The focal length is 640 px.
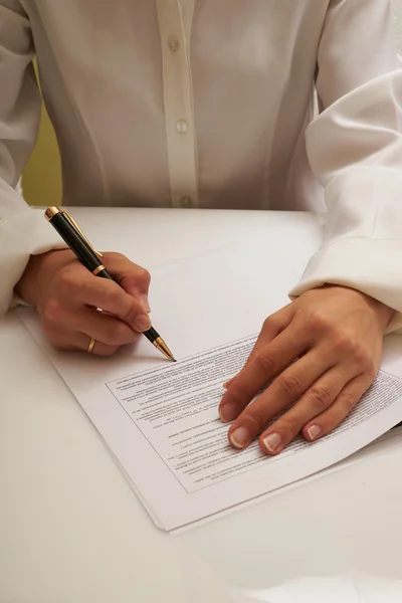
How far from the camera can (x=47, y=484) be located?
487 mm

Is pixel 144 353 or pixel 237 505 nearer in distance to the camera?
pixel 237 505

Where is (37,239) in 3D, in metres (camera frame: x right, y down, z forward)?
(-0.19, -0.07, 0.74)

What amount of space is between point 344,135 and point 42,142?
3.79 ft

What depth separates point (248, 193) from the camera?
105 cm

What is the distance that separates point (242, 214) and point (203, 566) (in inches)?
23.0

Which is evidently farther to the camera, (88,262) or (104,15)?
(104,15)

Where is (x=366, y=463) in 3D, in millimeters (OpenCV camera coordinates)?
(129, 127, 498)

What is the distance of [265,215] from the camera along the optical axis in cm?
91

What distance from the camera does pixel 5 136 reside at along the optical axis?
36.1 inches

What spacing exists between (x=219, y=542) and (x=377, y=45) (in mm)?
703

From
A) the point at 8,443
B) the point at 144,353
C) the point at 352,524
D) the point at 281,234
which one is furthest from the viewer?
the point at 281,234

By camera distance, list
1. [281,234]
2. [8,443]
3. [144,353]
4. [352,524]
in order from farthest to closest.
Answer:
[281,234], [144,353], [8,443], [352,524]

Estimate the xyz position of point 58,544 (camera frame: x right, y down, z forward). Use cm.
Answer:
(-10, 17, 44)

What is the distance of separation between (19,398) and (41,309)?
0.40 ft

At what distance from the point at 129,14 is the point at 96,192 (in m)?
0.30

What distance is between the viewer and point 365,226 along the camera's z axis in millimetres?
711

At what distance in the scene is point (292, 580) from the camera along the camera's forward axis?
0.41 metres

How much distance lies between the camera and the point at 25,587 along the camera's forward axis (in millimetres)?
410

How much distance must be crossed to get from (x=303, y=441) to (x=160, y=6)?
628 millimetres

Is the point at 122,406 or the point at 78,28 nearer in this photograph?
the point at 122,406

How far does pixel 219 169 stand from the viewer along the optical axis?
1005 mm

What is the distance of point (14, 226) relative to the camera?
30.0 inches
